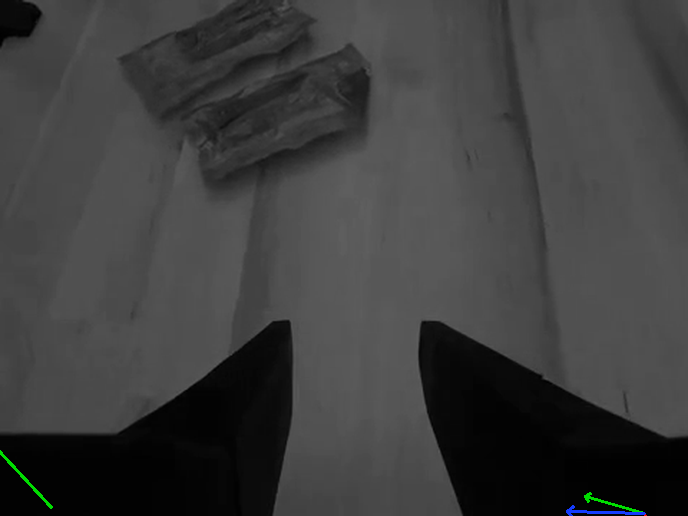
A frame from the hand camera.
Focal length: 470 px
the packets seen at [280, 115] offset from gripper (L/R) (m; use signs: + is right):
-0.030
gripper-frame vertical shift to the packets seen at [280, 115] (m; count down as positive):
-0.041
